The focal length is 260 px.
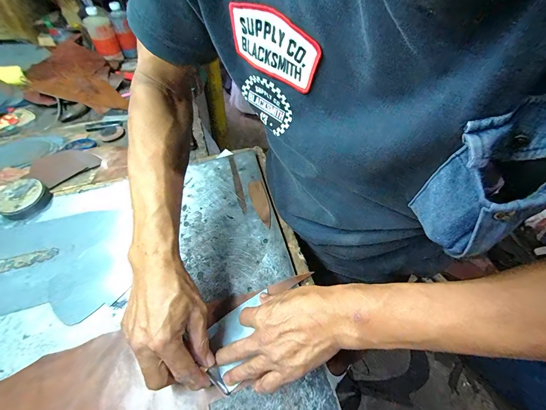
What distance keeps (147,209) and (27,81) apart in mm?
866

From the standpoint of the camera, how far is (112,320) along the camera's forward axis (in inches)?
13.72

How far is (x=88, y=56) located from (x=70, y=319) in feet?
2.914

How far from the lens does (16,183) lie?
0.466 m

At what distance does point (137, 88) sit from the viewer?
312 millimetres

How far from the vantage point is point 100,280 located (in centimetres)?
38.1

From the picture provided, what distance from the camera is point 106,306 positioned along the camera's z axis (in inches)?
14.12

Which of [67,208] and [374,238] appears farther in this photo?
[67,208]

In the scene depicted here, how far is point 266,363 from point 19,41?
125.1cm

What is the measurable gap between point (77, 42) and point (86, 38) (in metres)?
0.036

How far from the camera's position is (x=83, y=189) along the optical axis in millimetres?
500

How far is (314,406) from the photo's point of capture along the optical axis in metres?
0.287

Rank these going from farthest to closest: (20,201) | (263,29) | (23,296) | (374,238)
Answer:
(20,201)
(23,296)
(374,238)
(263,29)

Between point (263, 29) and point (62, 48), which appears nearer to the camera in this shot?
point (263, 29)

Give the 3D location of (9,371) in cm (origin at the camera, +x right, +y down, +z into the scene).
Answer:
(-31.6, 20.0, 31.3)

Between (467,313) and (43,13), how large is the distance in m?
1.473

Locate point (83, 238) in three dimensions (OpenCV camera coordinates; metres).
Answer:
(-0.310, 0.055, 0.429)

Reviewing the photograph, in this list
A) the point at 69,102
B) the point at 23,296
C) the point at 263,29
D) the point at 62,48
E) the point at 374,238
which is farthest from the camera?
the point at 62,48

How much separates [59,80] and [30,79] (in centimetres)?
10.2

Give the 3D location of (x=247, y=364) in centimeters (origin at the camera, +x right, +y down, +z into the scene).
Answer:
(-2.8, 17.1, 28.0)

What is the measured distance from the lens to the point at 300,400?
291 millimetres

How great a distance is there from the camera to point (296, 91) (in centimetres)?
21.2

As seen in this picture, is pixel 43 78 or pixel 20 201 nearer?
pixel 20 201
